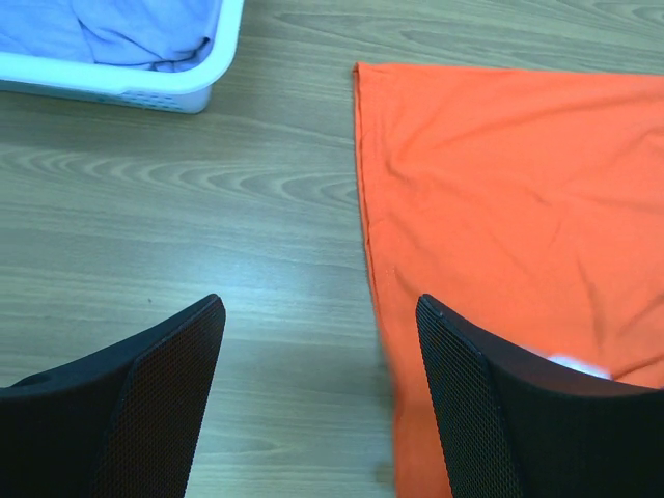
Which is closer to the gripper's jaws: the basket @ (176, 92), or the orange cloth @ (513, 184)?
basket

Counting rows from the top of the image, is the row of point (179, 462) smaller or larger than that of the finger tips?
larger

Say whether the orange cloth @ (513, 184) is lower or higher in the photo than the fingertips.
higher

